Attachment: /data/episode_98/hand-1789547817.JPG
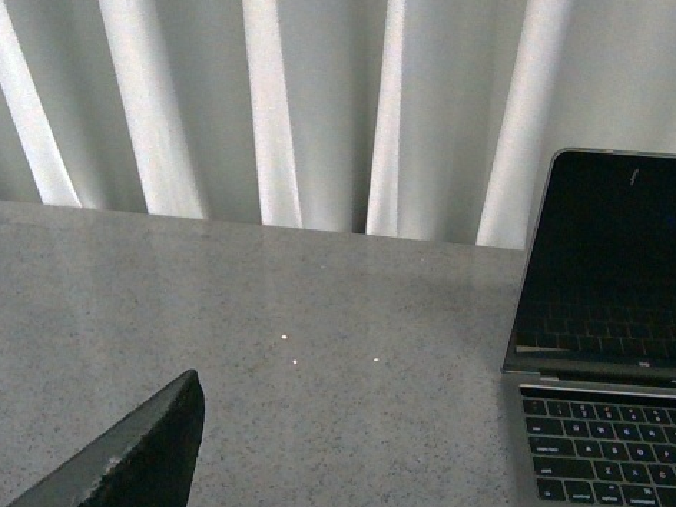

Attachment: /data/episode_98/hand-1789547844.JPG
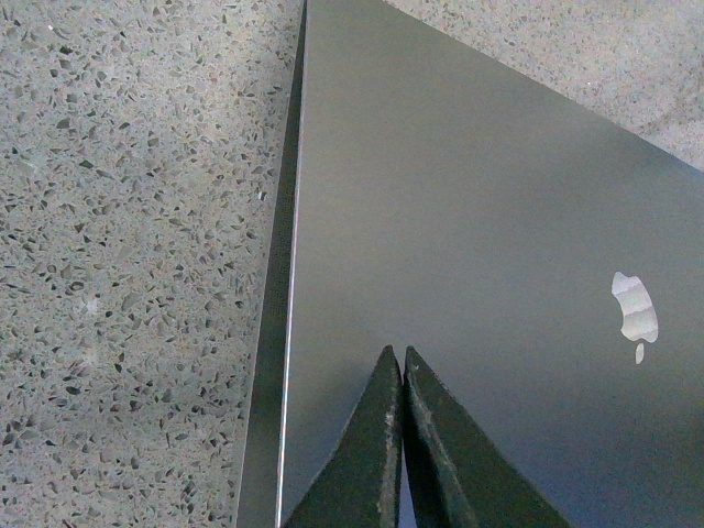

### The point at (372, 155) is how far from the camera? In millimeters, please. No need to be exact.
138 mm or so.

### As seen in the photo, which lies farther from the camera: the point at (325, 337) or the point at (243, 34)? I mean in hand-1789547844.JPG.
The point at (243, 34) is deeper.

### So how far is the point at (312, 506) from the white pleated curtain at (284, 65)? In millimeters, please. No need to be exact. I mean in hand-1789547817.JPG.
The distance is about 402 mm.

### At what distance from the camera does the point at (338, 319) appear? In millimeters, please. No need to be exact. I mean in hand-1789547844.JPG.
The camera is 121 mm from the point at (338, 319).

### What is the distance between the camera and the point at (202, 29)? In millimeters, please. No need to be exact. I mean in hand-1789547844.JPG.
Close to 135 mm.

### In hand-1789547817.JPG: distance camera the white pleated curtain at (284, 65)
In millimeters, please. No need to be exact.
Looks like 566 mm.

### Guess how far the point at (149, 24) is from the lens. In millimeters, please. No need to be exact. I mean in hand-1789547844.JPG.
I'd say 127 mm.

